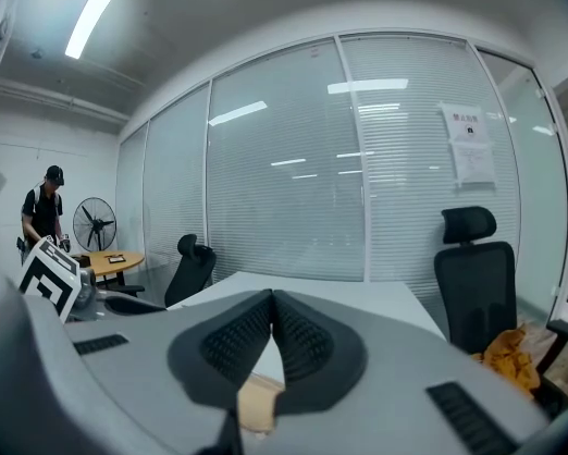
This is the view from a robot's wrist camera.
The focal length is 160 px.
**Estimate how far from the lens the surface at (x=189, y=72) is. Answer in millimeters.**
About 1113 mm.

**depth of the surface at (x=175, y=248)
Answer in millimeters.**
About 1315 mm.

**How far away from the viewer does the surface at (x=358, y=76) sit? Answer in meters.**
About 0.715 m.

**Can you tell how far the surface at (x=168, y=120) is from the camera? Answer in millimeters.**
About 1255 mm.

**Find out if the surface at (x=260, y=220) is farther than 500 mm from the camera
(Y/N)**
Y.

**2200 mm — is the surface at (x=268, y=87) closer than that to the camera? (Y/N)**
Y.

